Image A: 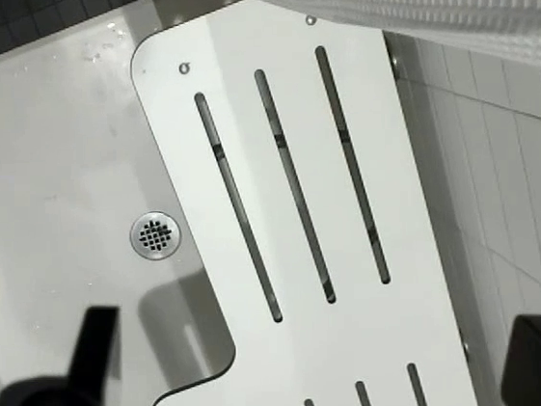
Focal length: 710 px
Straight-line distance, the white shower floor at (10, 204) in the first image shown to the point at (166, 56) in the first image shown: 0.71 meters.
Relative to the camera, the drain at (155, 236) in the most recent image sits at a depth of 1.55 meters.
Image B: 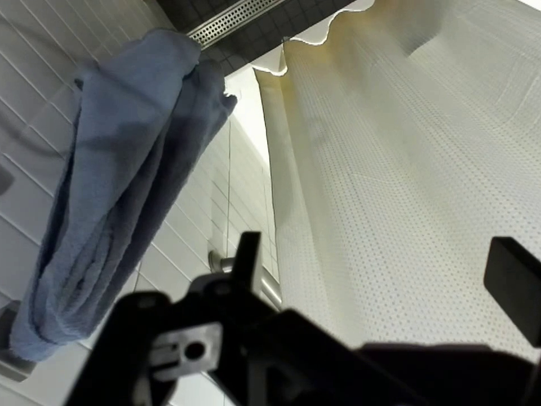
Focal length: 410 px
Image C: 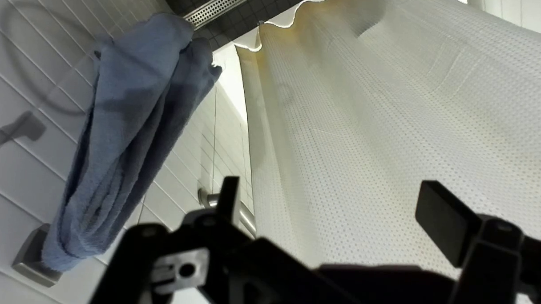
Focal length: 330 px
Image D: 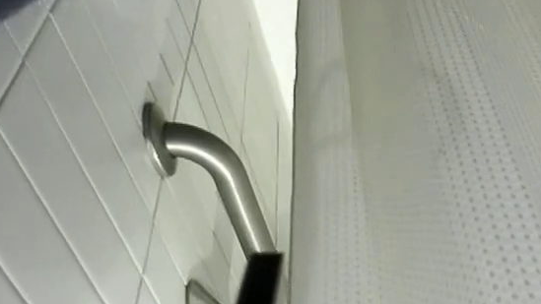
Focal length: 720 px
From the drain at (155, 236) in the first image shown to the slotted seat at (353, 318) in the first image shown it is 0.59 meters.
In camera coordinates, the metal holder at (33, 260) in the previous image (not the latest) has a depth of 0.36 meters.
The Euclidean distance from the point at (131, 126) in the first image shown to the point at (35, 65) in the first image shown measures 0.23 meters.
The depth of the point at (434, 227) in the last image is 0.46 meters.
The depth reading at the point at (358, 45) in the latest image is 0.69 meters.
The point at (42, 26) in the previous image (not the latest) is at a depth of 0.57 meters.
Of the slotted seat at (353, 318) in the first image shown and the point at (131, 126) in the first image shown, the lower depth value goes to the slotted seat at (353, 318) in the first image shown.
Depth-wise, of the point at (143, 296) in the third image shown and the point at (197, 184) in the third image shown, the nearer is the point at (143, 296) in the third image shown.
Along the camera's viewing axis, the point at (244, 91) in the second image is 1.54 meters out.
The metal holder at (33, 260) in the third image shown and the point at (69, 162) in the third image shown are 0.17 meters apart.
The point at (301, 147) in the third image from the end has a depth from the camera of 0.87 meters.
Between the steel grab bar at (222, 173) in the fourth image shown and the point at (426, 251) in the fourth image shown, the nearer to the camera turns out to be the point at (426, 251) in the fourth image shown.
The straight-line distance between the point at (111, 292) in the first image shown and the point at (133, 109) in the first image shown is 0.42 meters.
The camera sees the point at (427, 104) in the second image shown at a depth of 0.75 meters.
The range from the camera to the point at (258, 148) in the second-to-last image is 0.81 meters.
